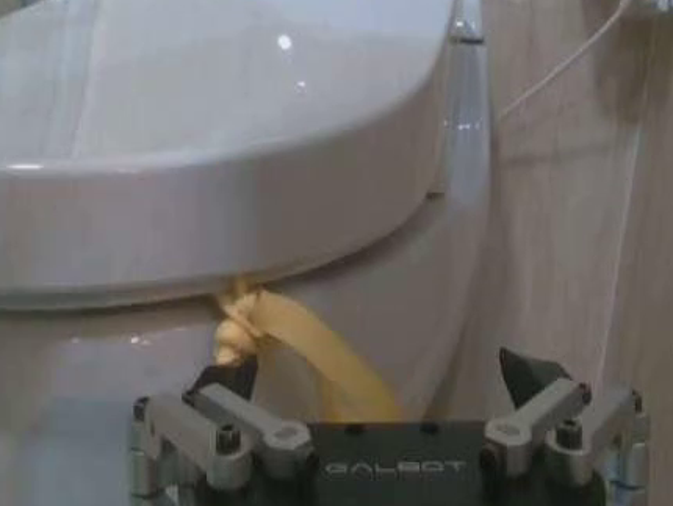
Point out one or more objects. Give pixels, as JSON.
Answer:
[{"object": "yellow cord", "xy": [302, 343]}]

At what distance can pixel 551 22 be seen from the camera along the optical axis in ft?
2.297

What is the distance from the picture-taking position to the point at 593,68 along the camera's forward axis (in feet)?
2.161

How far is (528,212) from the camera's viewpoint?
699 mm

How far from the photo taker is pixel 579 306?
697mm

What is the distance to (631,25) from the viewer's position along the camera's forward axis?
647 millimetres

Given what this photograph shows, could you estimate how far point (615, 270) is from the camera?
67.6 cm
